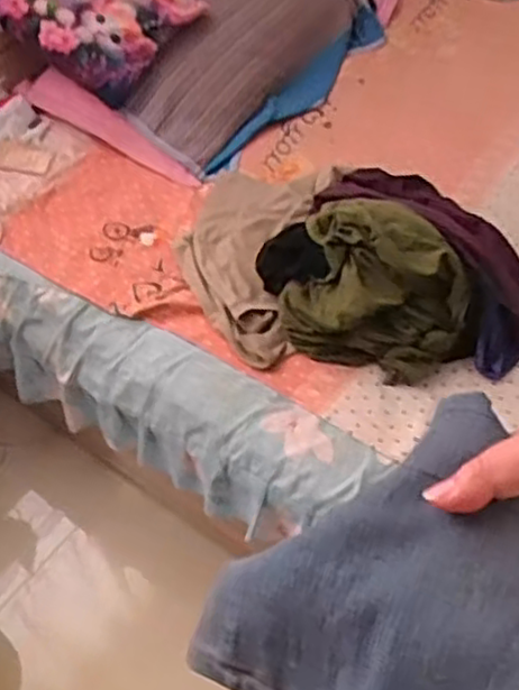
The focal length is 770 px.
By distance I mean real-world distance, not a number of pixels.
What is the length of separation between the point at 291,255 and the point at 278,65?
0.50 meters

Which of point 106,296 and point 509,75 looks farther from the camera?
point 509,75

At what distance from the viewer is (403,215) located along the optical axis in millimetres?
1154

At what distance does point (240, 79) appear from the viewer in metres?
1.48

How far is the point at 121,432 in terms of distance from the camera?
1249 millimetres

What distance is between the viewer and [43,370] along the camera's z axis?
129.3 centimetres

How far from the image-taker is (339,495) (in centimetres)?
103.6

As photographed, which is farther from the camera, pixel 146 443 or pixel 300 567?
pixel 146 443

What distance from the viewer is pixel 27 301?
1231mm

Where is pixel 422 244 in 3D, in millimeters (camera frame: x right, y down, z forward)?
(230, -142, 1118)

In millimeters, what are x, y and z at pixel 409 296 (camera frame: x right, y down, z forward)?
(217, -69, 1143)

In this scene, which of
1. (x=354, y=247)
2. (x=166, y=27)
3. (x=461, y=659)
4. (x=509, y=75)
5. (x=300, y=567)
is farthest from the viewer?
(x=509, y=75)

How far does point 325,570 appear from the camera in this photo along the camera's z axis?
0.42m

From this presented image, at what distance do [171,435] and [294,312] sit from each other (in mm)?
261

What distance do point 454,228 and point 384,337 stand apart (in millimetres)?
195

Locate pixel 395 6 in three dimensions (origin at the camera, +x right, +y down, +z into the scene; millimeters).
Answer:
(273, -683, 1607)

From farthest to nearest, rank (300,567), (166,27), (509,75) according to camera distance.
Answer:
(509,75) > (166,27) > (300,567)

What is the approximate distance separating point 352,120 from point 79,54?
0.51 m

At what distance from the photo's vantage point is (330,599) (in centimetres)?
41.5

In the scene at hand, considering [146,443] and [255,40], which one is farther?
[255,40]

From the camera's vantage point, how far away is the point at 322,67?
154.8 cm

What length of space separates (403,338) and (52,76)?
81.2 cm

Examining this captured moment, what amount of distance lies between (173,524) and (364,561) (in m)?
1.28
